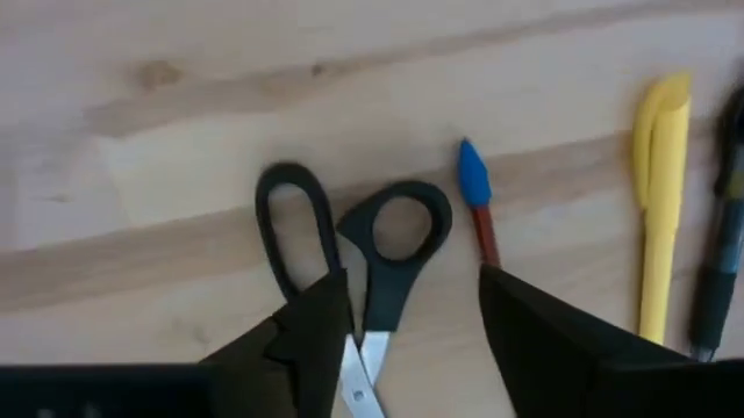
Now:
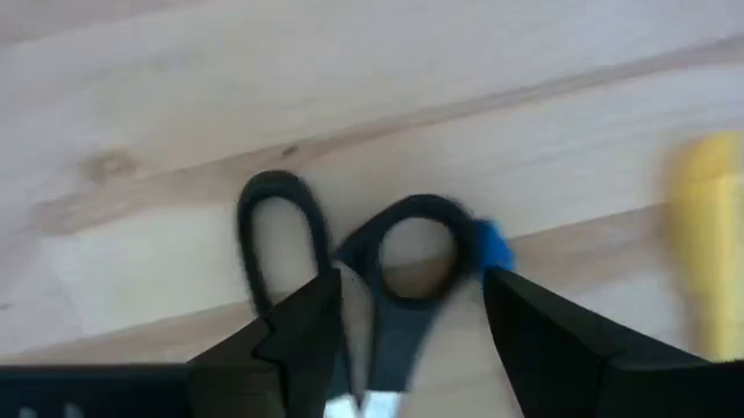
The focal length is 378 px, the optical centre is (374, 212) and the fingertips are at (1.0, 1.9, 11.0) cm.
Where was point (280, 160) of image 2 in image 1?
[310, 78]
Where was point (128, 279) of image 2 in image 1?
[172, 179]
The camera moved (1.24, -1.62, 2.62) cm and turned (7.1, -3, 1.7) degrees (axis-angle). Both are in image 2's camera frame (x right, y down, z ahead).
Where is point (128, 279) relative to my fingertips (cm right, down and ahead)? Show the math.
Match in image 1: (172, 179)
Lens distortion: small
With the camera's turn undone = (172, 179) rotated by (-7.1, 3, -1.7) degrees = (197, 232)
Parallax in x = 197 - 128 = 69 px
Pixels from centre = 197 - 374 = -177 px
Depth = (focal length * move right - pixels from centre * move ahead) / parallax = (378 * 1.24 - (-177) * 2.62) / 69 = (468.72 - (-463.74)) / 69 = 932.46 / 69 = 13.5 cm
Right of the camera = (x - centre x) * depth / focal length = (128 - 374) * 13.5 / 378 = -8.8 cm
Down from the camera = (y - centre y) * depth / focal length = (279 - 212) * 13.5 / 378 = 2.4 cm
Offset = (right, down, depth) - fingertips = (-8.8, 2.4, 13.5) - (1.0, 1.9, 11.0) = (-9.8, 0.5, 2.5) cm
Would the fingertips close on that exact spot? no
